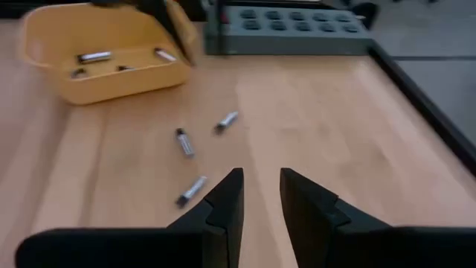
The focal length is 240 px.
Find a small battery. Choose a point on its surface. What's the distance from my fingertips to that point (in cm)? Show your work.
Where the fingertips would meet: pixel (263, 176), depth ≈ 10.9 cm
Small battery: pixel (186, 196), depth ≈ 26.4 cm
Ahead = object depth - fingertip depth = 26.4 - 10.9 = 15.5 cm
Right of the fingertips ≈ -6.9 cm
Down from the fingertips ≈ 4.8 cm
Distance = √(ahead² + right² + down²) = √(15.5² + (-6.9)² + 4.8²) = 17.6 cm
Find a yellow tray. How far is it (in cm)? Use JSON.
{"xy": [68, 30], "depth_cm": 35.6}
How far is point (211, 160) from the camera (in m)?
0.305
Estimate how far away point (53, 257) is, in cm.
3.7
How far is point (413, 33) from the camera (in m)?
2.503
